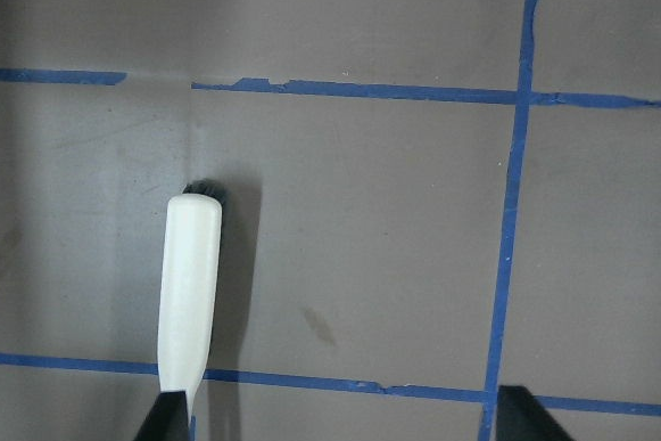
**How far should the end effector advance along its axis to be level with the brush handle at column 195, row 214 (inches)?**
8.1in

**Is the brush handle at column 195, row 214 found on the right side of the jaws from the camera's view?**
No

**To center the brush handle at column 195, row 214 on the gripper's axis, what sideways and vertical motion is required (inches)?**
Left: 3.3in and up: 1.3in

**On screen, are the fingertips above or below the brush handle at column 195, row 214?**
Below

